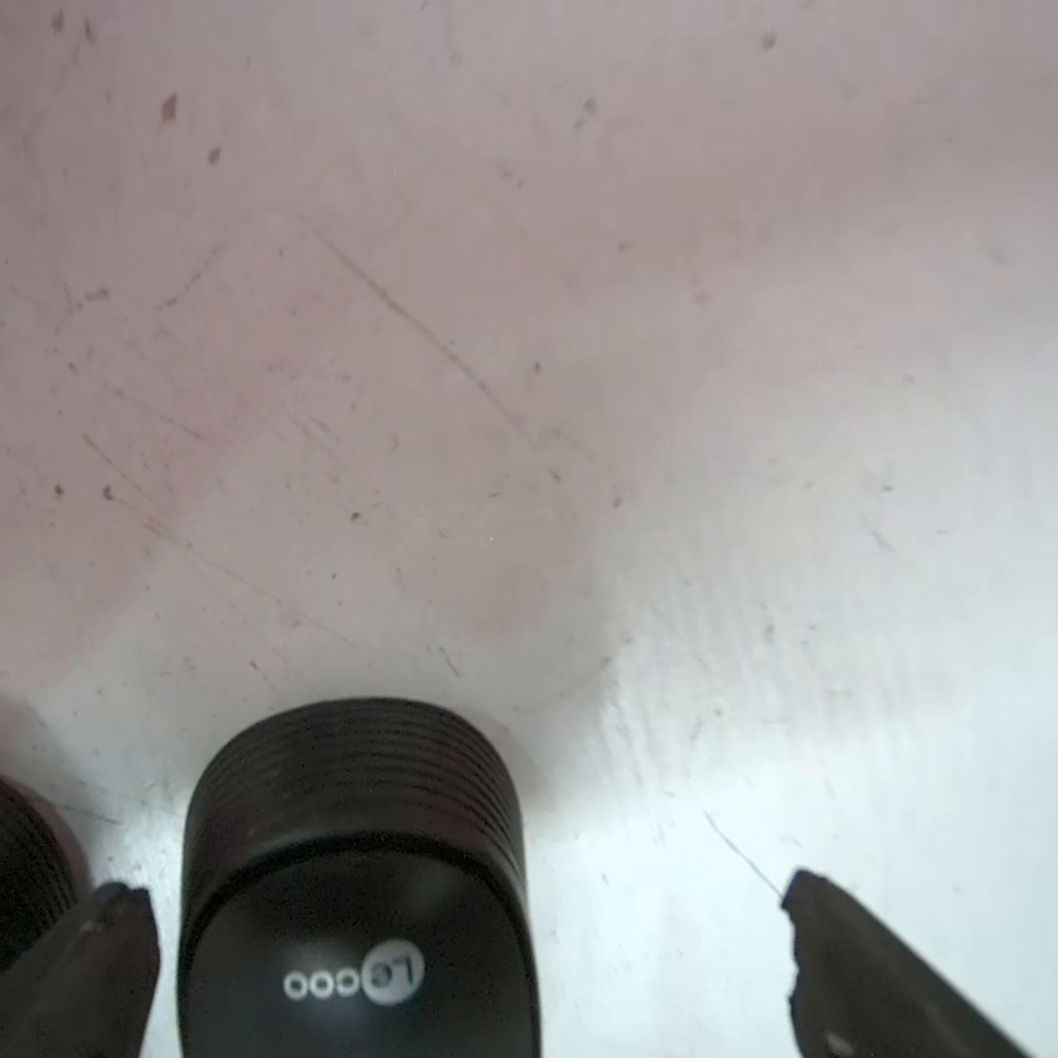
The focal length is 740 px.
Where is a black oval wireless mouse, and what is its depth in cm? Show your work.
Position in the image: (359, 981)
Edges: (181, 940), (529, 940)
Size in the image = 529 - 181 = 348 px
True size ≈ 5.4 cm
Distance = focal length · true size / size in the image = 740 · 5.4 / 348 = 11.5 cm
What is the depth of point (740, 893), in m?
0.15
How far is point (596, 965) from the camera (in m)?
0.15
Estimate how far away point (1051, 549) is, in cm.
14.7
